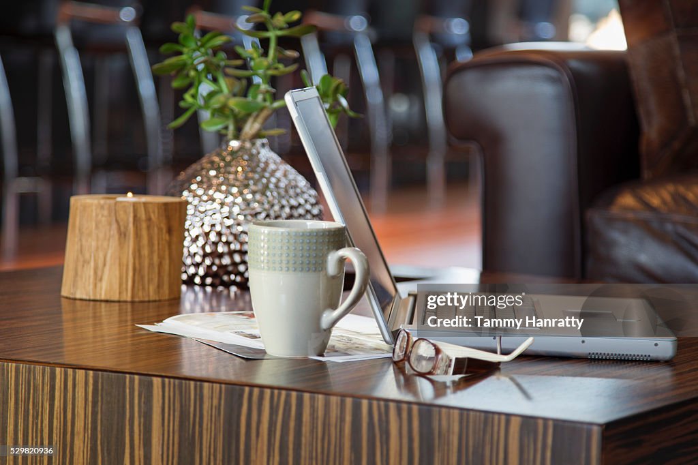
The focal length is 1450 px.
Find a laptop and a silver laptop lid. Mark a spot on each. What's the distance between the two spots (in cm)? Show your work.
Laptop: at (416, 302), depth ≈ 134.7 cm
Silver laptop lid: at (342, 196), depth ≈ 132.0 cm
Offset in the image plane ≈ 12.0 cm
Depth offset = 134.7 − 132.0 = 2.7 cm
Distance = √(offset in the image plane² + depth offset²) = √(12.0² + 2.7²) = 12.3 cm
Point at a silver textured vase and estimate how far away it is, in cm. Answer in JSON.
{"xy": [236, 206], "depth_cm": 159.1}
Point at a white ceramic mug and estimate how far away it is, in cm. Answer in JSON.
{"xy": [300, 283], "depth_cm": 118.3}
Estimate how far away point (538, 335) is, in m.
1.204
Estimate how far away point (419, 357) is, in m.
1.125
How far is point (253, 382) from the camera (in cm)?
109.4
